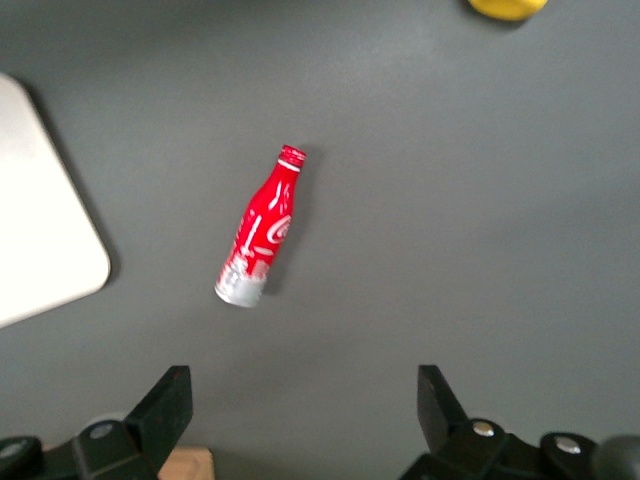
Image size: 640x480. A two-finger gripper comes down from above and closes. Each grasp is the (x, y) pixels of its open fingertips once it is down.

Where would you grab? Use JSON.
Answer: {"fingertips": [[236, 213], [294, 237]]}

